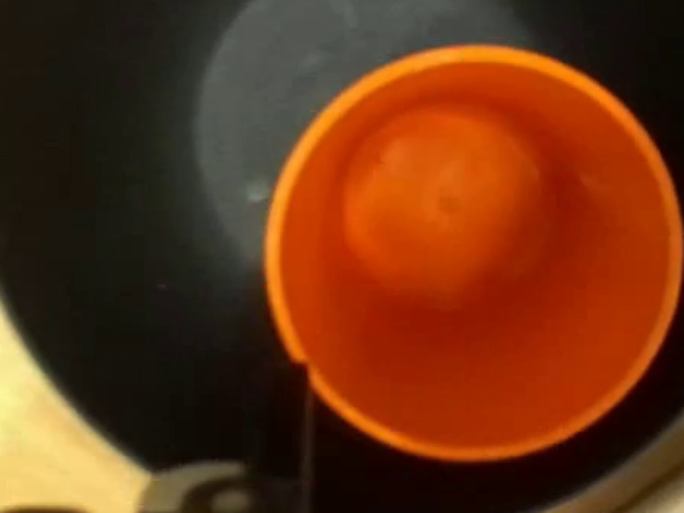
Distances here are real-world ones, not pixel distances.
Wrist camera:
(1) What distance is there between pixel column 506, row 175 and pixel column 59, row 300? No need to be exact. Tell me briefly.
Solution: Close to 10 cm.
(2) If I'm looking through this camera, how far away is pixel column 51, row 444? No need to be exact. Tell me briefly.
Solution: Close to 31 cm.
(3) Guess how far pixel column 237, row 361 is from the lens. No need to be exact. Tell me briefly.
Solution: Roughly 26 cm from the viewpoint.
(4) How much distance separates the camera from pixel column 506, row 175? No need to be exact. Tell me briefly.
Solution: 26 cm from the camera.
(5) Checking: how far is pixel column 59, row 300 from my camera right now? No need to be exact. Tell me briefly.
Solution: 23 cm or so.
